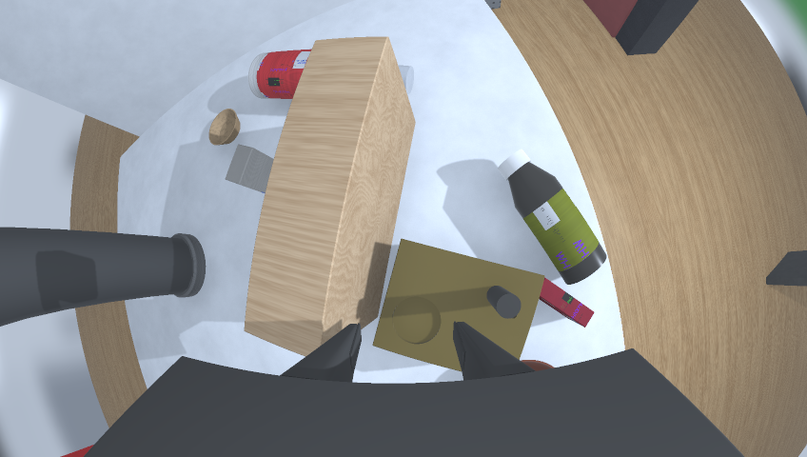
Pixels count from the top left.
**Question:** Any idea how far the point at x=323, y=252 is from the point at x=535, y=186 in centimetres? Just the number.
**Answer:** 17.5

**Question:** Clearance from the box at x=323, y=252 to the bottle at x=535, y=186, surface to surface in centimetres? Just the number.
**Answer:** 8.8

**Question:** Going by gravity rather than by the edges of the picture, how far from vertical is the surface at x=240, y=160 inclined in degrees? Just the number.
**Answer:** 90

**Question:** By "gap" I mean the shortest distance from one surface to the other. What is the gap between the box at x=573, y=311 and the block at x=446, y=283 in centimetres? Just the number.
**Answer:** 0.5

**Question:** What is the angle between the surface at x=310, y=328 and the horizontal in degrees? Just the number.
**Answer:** 0

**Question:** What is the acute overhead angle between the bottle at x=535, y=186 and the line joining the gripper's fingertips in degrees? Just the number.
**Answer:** 57

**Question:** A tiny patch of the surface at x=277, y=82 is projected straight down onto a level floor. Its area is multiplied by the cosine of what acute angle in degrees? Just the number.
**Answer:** 50

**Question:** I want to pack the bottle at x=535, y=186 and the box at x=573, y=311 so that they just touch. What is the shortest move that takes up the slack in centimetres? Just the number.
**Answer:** 0.9

